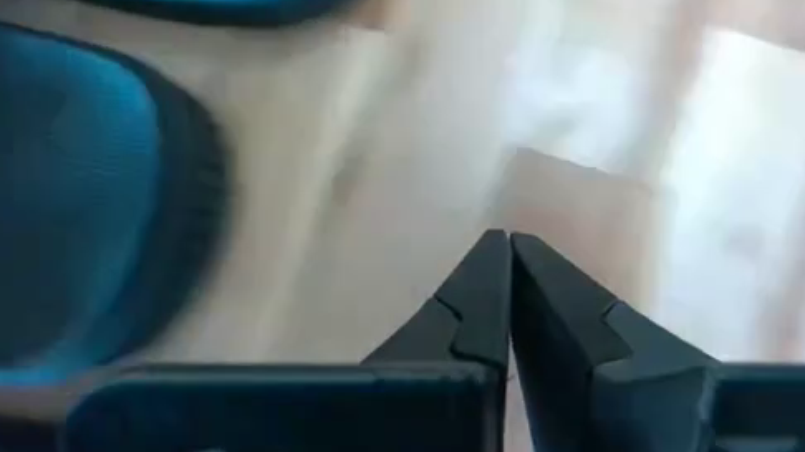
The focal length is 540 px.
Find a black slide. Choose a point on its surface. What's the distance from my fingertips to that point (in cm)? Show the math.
Where the fingertips would meet: at (517, 259), depth: about 11.0 cm
Black slide: at (78, 154), depth: about 12.4 cm
Forward = object depth - fingertip depth = 12.4 - 11.0 = 1.4 cm
Right of the fingertips: about -10.1 cm
Down from the fingertips: about -2.2 cm
Total distance = sqrt(forward^2 + right^2 + down^2) = sqrt(1.4^2 + (-10.1)^2 + (-2.2)^2) = 10.4 cm
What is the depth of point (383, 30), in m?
0.141
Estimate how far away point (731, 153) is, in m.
0.135
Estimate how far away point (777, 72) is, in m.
0.138
